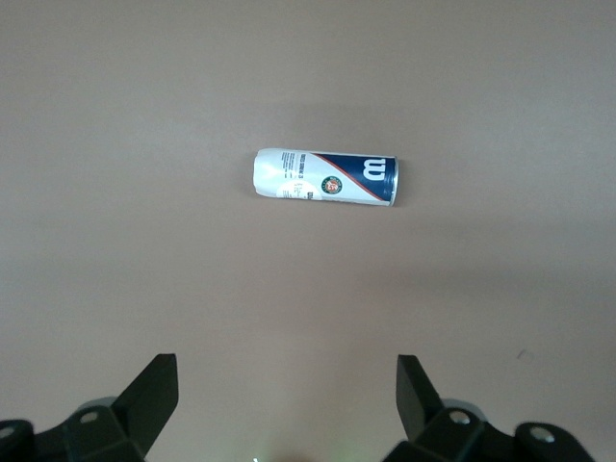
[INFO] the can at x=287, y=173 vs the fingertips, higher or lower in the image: higher
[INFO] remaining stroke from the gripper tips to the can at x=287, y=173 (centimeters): 38.9
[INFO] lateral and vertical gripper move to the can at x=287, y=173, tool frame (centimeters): left 2.5 and up 11.8
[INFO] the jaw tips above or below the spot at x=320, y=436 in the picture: above
